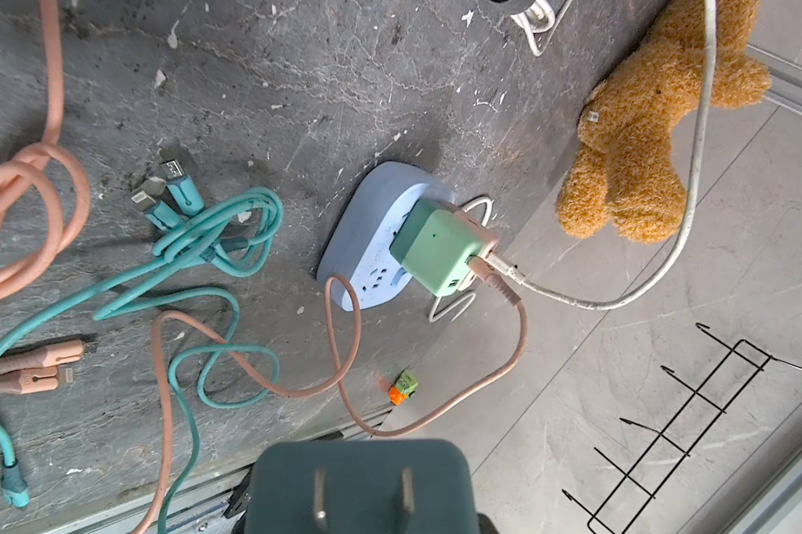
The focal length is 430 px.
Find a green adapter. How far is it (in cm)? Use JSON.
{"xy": [440, 237], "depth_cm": 26.1}
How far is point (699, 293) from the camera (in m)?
0.65
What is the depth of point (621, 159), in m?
0.49
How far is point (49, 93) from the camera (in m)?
0.12
